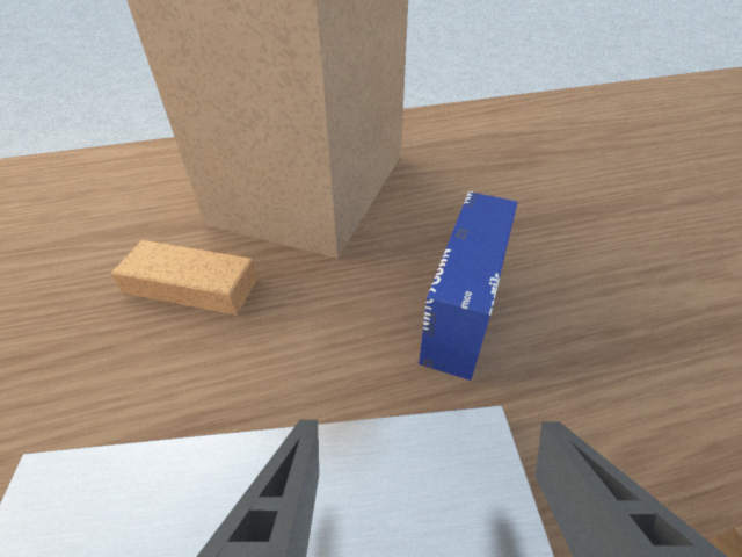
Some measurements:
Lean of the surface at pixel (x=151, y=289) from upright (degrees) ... 0
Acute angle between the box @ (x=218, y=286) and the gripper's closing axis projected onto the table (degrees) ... 13
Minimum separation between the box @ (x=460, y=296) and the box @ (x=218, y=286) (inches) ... 3.1
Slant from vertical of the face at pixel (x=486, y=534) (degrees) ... 90
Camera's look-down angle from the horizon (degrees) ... 45
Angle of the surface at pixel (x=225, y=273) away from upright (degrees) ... 90
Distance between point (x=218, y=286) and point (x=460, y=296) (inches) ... 3.9
